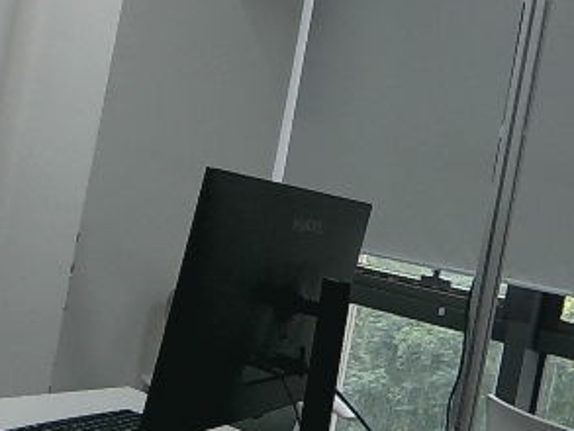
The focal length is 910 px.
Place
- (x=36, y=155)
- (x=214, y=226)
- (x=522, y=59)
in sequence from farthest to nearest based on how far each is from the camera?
(x=36, y=155) → (x=522, y=59) → (x=214, y=226)

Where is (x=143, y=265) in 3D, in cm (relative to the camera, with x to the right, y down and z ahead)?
(-40.5, 14.1, 257.8)

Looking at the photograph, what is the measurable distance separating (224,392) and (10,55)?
166.4cm

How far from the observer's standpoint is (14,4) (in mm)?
2479

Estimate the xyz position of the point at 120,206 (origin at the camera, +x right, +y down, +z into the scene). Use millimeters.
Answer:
(-450, -24, 2460)

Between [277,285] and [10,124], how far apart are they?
151.9 cm

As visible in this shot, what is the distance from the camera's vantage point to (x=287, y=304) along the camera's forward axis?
1.245 m

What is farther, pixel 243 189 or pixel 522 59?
pixel 522 59

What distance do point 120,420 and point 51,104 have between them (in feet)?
3.873

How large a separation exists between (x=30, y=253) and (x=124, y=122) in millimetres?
428

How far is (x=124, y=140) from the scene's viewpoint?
2.437 m

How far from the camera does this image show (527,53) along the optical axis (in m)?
1.407

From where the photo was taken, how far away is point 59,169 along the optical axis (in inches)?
94.24

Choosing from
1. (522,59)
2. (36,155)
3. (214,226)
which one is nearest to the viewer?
(214,226)

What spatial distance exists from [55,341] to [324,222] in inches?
50.03

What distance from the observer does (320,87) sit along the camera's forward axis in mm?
3064

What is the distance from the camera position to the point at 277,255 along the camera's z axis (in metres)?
1.192

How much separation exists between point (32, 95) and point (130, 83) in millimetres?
276

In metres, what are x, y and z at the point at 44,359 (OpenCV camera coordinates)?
(-0.629, 0.373, 2.364)

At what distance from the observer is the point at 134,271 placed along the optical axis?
100.12 inches

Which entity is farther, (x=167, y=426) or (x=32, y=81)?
(x=32, y=81)

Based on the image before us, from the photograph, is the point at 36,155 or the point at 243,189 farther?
the point at 36,155

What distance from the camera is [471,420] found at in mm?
1371
